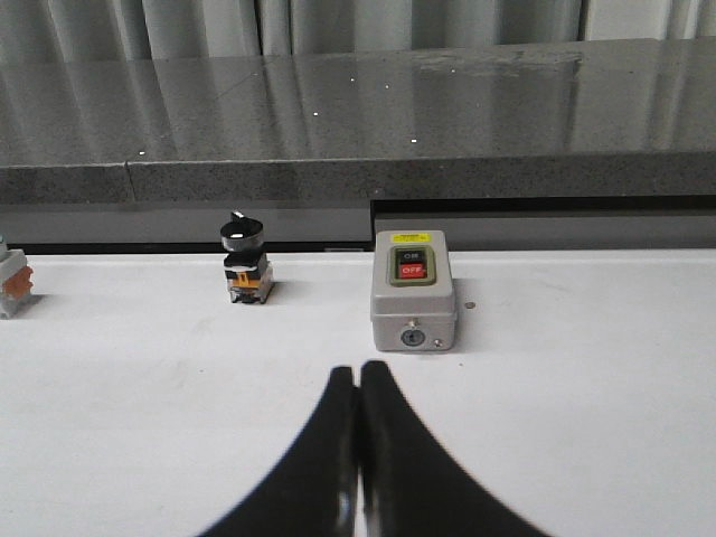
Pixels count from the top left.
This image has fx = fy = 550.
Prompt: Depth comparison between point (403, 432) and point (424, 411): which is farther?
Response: point (424, 411)

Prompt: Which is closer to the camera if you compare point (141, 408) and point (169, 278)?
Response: point (141, 408)

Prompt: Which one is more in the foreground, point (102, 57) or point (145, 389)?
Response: point (145, 389)

